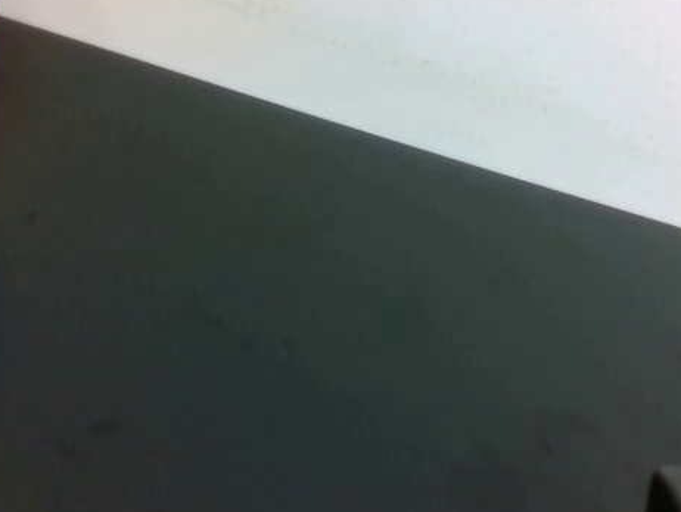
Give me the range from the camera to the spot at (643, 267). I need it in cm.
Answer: Roughly 59 cm from the viewpoint.
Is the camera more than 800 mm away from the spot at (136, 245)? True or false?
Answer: False.
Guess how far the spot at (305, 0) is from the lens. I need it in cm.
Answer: It's 55 cm away.
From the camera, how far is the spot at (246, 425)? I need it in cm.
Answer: Depth: 37 cm.
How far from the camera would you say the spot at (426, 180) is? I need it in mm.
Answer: Maybe 575 mm.
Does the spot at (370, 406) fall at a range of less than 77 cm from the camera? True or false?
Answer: True.
